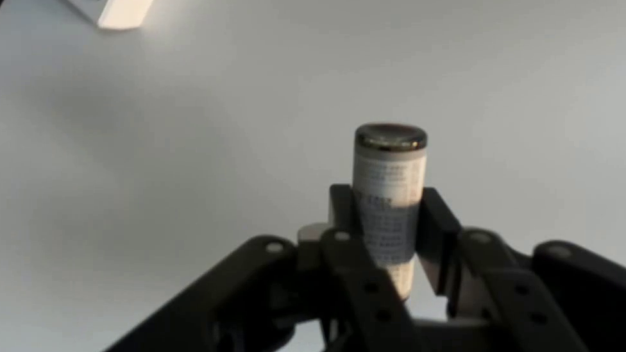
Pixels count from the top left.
Between point (235, 207) and point (585, 43), the one lying at greater depth is point (235, 207).
The camera sees point (329, 121) at a depth of 0.30 m.
The straight-line distance between point (49, 183) and point (405, 233) is 0.32 m.
By my estimate, point (433, 62) is 0.27 m from the camera.
Out of point (405, 233) and point (49, 183), closest to the camera is point (405, 233).
The vector from point (235, 207) to point (585, 43) has a length of 0.24 m.
Seen from the camera, point (228, 34) lies at a depth of 0.30 m.
The segment joining point (228, 34) and point (433, 62) has a length of 0.13 m.
